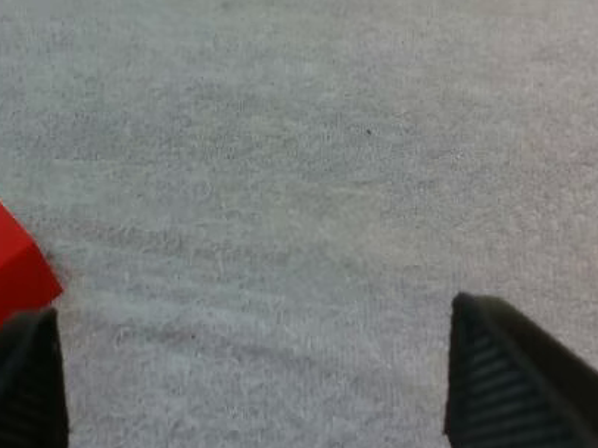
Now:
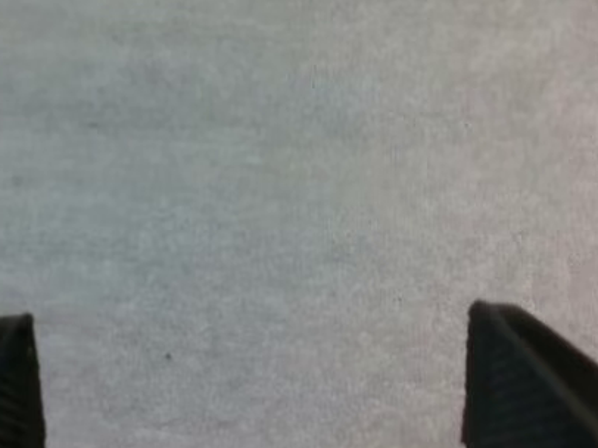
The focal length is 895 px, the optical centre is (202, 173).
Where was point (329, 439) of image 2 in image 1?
[540, 193]
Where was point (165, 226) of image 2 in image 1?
[368, 35]
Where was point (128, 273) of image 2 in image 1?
[332, 69]
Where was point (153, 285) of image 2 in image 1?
[357, 78]
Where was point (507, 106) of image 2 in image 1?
out of view
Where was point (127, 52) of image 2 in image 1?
out of view
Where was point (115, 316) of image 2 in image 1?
[319, 100]
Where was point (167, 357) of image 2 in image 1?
[370, 130]
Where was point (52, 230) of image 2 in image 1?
[259, 40]
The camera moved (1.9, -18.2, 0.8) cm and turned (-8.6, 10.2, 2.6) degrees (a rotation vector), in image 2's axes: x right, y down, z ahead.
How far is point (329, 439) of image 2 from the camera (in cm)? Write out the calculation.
Match in image 1: (540, 193)
Lens distortion: small
Corrected for the turn = (540, 193) rotated by (8.6, -10.2, -2.6) degrees = (367, 49)
Shift in y = 49 - 439 = -390 px
Pixels from centre = 49 - 173 = -124 px
Depth = (focal length * move down - pixels from centre * move ahead) / shift = (895 * (-18.2) - (-124) * 0.8) / (-390) = (-16289 - (-99.2)) / (-390) = -16189.8 / (-390) = 41.5 cm
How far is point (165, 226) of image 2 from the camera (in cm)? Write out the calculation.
Match in image 1: (368, 35)
Lens distortion: small
Corrected for the turn = (368, 35) rotated by (8.6, -10.2, -2.6) degrees = (200, -108)
Shift in y = -108 - 226 = -334 px
Pixels from centre = -108 - 173 = -281 px
Depth = (focal length * move down - pixels from centre * move ahead) / shift = (895 * (-18.2) - (-281) * 0.8) / (-334) = (-16289 - (-224.8)) / (-334) = -16064.2 / (-334) = 48.1 cm
